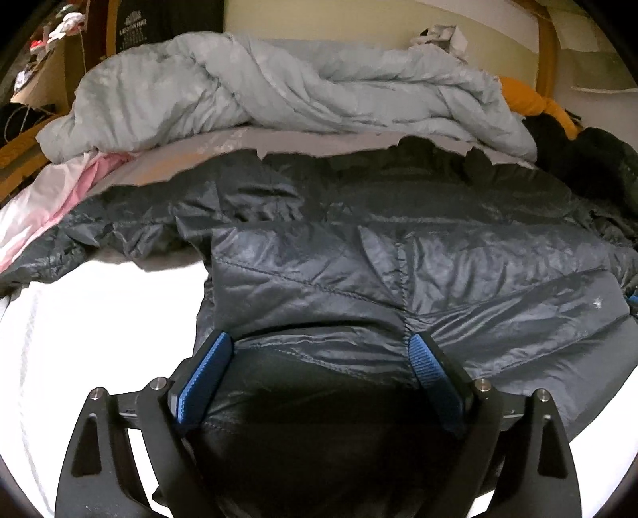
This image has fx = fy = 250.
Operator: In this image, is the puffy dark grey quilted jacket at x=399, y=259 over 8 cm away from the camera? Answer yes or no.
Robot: Yes.
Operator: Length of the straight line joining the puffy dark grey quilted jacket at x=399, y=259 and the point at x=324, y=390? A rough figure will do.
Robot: 7 cm.
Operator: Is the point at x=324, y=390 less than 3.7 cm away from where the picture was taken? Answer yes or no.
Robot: No.
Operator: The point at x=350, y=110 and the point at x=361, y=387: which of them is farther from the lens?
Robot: The point at x=350, y=110.
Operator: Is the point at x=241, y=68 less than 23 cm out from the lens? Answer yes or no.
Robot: No.
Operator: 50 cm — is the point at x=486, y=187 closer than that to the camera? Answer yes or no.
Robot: Yes.
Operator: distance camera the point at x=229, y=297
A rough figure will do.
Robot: 11 cm.
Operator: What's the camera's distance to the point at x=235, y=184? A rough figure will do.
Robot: 19 cm.
